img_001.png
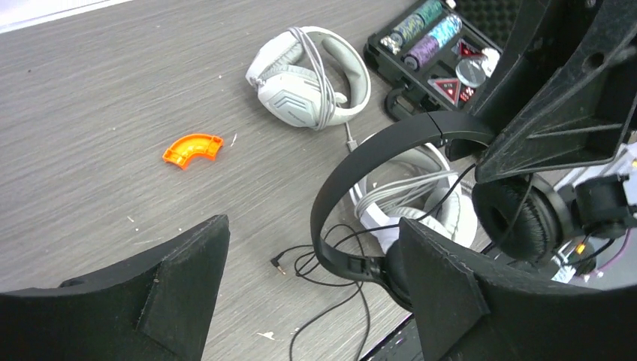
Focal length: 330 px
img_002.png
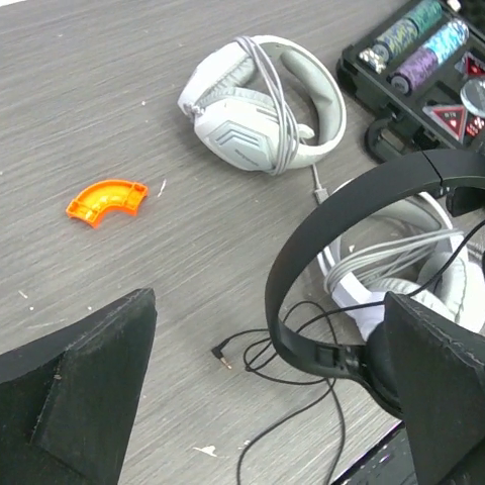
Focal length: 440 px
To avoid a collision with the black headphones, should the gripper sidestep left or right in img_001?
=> left
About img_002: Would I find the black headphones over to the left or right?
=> right
